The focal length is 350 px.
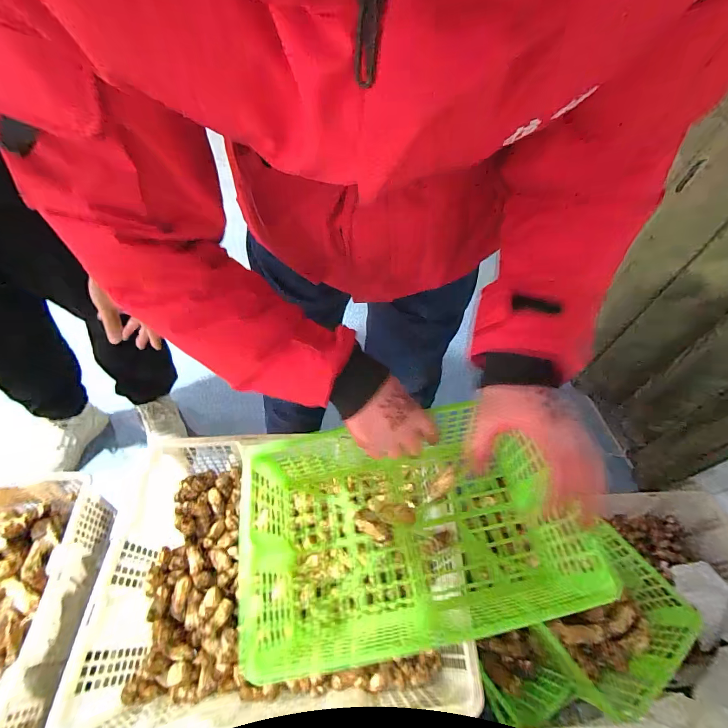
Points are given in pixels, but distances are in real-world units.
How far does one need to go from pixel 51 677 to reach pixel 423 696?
24.59 inches

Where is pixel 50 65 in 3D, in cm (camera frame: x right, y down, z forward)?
(-16.4, -15.6, 18.3)

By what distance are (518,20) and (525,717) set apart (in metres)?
0.838

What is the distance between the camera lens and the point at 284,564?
1.414 ft

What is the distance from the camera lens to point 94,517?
0.705 m

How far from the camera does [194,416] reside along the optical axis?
3.559 ft

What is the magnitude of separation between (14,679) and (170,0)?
0.838 metres

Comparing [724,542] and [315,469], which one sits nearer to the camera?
[315,469]

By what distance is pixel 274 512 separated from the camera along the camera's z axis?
0.458 meters

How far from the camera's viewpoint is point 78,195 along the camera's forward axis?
0.818 feet

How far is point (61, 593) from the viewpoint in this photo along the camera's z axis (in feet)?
1.976

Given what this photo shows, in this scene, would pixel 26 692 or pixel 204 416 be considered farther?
pixel 204 416

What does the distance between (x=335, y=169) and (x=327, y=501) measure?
0.403 meters

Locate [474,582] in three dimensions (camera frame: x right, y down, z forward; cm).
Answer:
(13.1, 25.8, 41.4)

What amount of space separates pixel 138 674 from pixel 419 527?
0.437m

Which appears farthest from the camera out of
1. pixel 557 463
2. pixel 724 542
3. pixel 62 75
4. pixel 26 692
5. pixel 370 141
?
pixel 724 542

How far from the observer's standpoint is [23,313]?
0.728 metres

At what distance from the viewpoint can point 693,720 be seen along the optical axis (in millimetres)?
589

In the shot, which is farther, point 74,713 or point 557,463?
point 74,713

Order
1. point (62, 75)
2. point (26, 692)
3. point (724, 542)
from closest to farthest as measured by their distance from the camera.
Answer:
1. point (62, 75)
2. point (26, 692)
3. point (724, 542)

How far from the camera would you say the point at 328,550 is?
442 mm

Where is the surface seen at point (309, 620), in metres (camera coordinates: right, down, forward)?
(-0.062, 0.293, 0.400)

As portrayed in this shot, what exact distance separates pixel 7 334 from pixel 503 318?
36.28 inches
